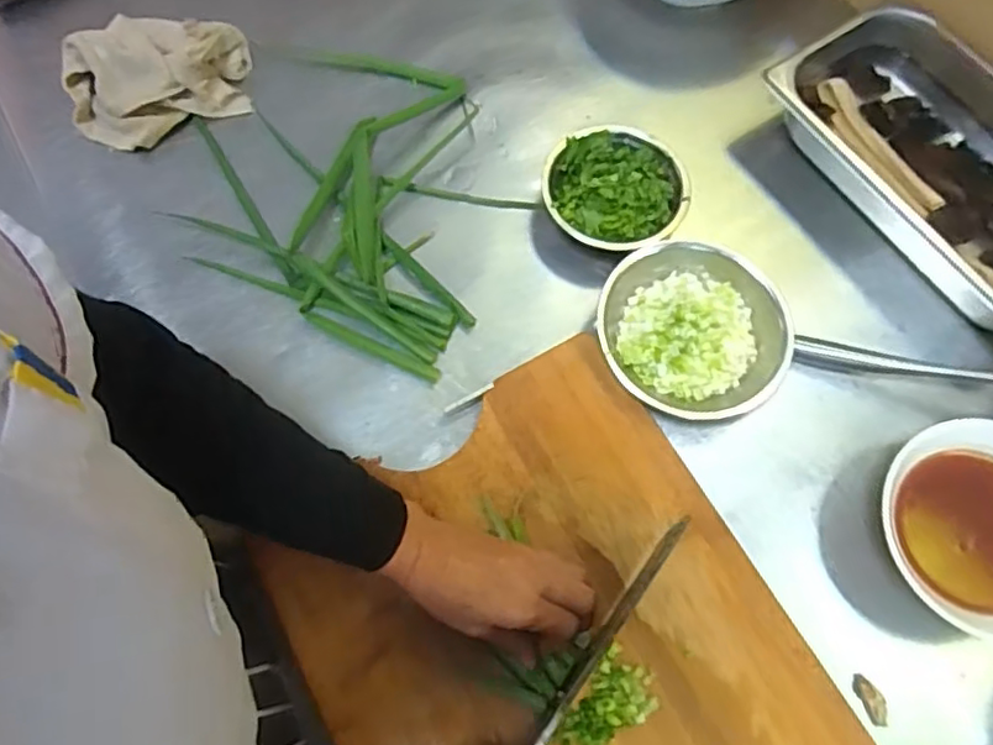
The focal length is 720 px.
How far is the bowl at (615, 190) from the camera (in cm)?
64.3
